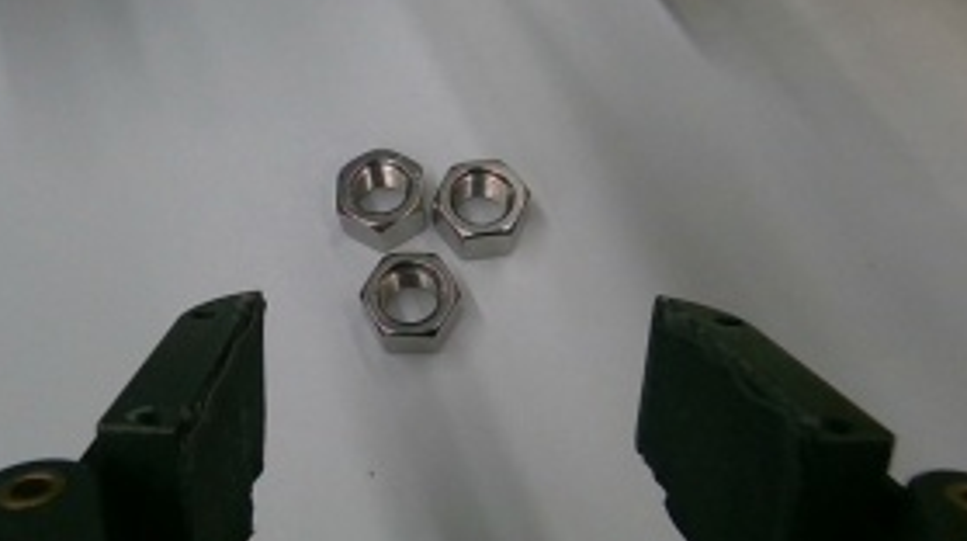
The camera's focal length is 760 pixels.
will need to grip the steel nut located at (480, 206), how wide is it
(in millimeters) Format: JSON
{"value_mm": 22}

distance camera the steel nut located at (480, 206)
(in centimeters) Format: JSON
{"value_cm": 19.5}

